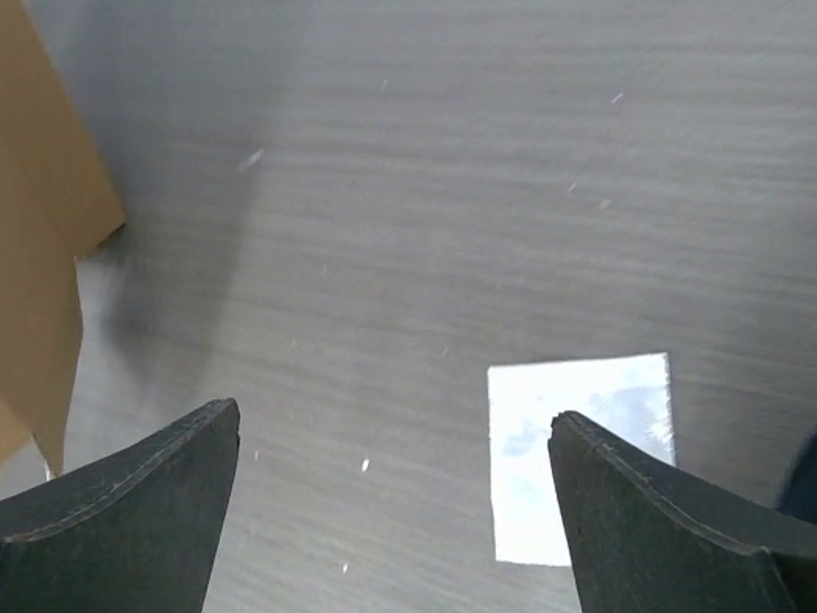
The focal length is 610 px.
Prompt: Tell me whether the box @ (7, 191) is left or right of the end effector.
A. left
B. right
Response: A

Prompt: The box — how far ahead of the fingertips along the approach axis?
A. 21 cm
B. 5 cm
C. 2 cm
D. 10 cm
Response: A

